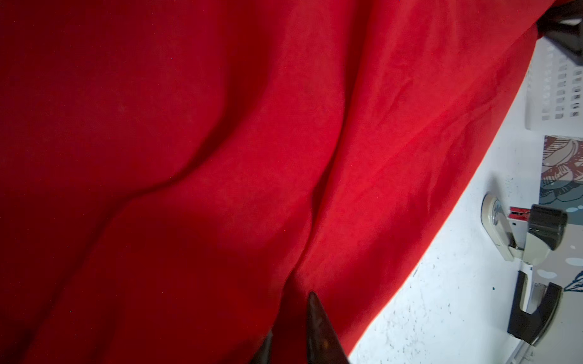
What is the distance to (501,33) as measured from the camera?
7.77 inches

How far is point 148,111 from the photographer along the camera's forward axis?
70 millimetres

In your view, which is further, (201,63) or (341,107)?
(341,107)

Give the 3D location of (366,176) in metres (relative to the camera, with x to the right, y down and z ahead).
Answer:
(0.041, -0.003, 0.117)

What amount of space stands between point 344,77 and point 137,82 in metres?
0.084

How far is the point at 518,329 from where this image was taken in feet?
1.565

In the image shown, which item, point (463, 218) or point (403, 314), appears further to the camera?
point (463, 218)

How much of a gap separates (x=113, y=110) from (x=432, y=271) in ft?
0.998

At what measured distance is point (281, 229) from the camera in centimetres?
9.6

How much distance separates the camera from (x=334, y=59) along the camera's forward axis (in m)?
0.097

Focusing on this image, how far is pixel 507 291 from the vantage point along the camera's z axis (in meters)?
0.457

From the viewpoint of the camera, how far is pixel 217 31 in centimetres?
7.5

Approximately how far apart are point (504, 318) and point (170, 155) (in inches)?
26.95

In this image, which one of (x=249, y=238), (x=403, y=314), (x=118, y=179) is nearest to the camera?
(x=118, y=179)

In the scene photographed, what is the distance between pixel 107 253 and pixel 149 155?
0.033m

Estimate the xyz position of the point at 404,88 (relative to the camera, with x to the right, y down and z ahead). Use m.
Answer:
(0.067, -0.052, 0.128)

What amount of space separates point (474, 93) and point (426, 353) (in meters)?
0.260

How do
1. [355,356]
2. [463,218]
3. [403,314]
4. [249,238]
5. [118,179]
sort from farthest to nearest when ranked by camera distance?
1. [463,218]
2. [403,314]
3. [355,356]
4. [249,238]
5. [118,179]

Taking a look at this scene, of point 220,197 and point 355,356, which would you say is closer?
point 220,197

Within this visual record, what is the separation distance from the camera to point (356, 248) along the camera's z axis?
0.121 meters

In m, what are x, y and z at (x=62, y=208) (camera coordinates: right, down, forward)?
(-0.070, 0.007, 0.063)

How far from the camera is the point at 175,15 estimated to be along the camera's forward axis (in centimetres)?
6.7

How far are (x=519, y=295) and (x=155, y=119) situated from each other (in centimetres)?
74.6
